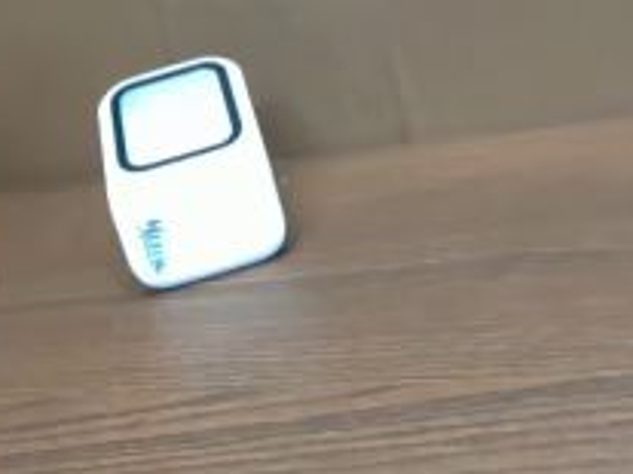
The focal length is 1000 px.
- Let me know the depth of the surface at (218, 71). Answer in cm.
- Approximately 58.6cm.
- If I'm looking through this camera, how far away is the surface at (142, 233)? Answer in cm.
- Approximately 53.5cm.
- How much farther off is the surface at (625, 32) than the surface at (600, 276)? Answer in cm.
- Approximately 12.2cm.
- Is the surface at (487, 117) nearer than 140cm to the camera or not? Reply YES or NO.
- YES.
